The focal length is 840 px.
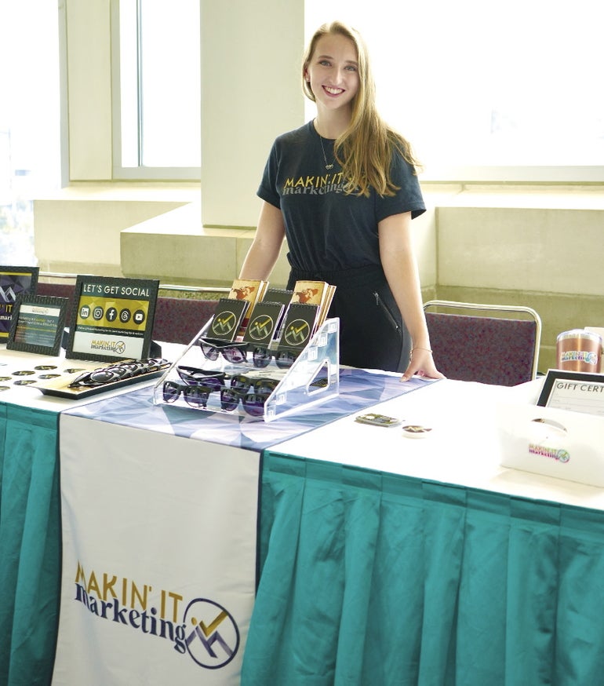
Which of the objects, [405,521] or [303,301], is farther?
[303,301]

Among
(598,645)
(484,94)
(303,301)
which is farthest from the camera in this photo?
(484,94)

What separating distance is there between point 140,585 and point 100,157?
3570 millimetres

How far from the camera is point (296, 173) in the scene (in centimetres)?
222

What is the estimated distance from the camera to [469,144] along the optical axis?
3.80 meters

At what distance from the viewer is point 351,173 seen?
2115 mm

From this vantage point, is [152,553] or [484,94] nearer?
[152,553]

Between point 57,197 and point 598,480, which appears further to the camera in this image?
point 57,197

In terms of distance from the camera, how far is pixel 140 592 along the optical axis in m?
1.48

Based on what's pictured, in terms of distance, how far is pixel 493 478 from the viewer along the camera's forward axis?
1246 mm

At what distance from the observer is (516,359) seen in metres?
2.35

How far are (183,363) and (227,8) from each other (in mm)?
2158

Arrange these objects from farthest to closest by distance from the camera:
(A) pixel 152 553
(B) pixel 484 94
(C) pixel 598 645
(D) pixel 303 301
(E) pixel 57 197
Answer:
(E) pixel 57 197 > (B) pixel 484 94 > (D) pixel 303 301 > (A) pixel 152 553 > (C) pixel 598 645

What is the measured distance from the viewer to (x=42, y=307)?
219cm

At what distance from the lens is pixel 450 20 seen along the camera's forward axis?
3705 mm

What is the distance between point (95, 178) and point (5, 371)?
2.90 meters

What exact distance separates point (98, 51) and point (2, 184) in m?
0.99

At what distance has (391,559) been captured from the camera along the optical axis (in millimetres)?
1266

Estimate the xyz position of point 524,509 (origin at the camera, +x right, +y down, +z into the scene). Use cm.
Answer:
(31, 23, 116)

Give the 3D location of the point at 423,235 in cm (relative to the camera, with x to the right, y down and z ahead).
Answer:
(47, -42, 324)

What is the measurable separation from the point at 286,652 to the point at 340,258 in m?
1.10

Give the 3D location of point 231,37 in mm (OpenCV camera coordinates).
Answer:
(-283, -1233, 3395)

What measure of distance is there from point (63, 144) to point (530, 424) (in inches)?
159
